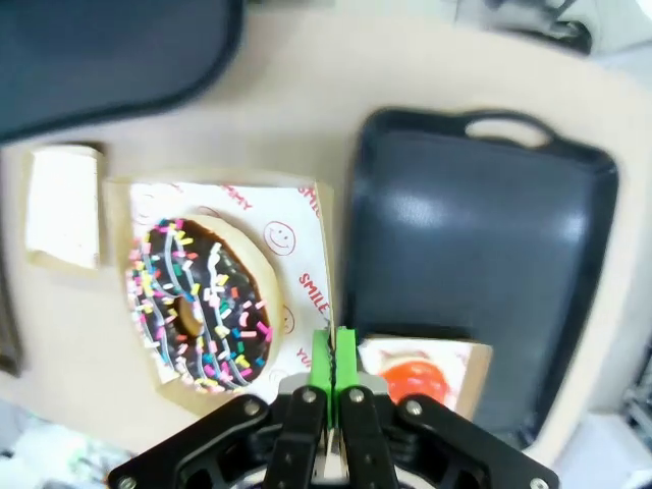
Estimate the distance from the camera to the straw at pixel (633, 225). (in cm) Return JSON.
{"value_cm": null}
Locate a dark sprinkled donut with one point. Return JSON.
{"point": [199, 304]}
